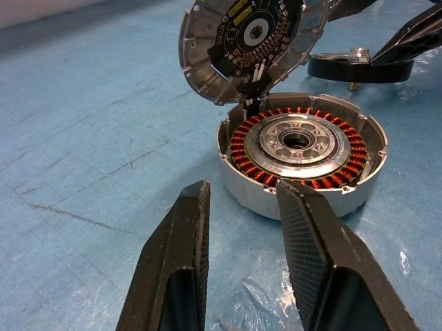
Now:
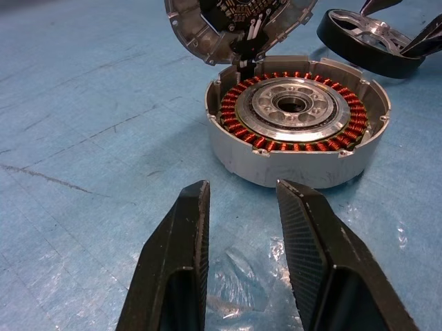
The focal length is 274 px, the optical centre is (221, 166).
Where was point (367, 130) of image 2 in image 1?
[367, 161]
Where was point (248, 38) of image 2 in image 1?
[253, 81]
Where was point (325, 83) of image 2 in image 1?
[326, 118]
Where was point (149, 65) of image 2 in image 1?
[159, 99]
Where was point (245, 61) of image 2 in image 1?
[251, 100]
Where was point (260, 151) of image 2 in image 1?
[270, 189]
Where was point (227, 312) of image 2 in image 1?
out of view
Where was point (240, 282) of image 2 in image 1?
[258, 312]
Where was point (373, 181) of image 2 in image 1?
[376, 209]
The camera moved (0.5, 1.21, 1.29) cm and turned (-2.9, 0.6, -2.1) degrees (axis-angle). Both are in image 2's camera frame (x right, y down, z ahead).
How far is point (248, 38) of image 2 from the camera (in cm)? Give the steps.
In image 1: (253, 81)
Lens distortion: small
With the camera's turn undone = (253, 81) rotated by (2.9, -0.6, 2.1) degrees = (254, 67)
Shift in y = 67 - 38 = 29 px
Pixels from centre = 67 - 166 = -99 px
Depth = (focal length × move down - pixels from centre × move ahead) / shift = (274 × 1.21 - (-99) × 1.29) / 29 = (331.54 - (-127.71)) / 29 = 459.25 / 29 = 15.8 cm
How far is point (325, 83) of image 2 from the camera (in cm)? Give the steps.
In image 1: (326, 118)
Lens distortion: small
With the camera's turn undone = (326, 118) rotated by (2.9, -0.6, 2.1) degrees = (326, 108)
Shift in y = 108 - 83 = 25 px
Pixels from centre = 108 - 166 = -58 px
Depth = (focal length × move down - pixels from centre × move ahead) / shift = (274 × 1.21 - (-58) × 1.29) / 25 = (331.54 - (-74.82)) / 25 = 406.36 / 25 = 16.3 cm
